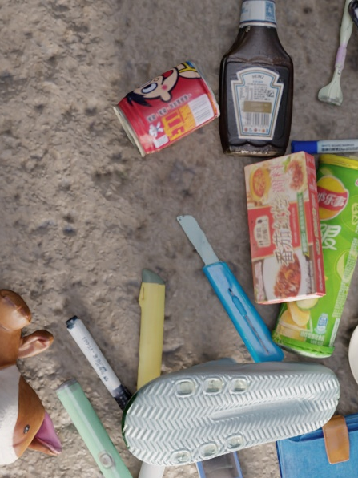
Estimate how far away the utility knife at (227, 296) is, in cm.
82.2
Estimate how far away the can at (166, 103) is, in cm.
76.3
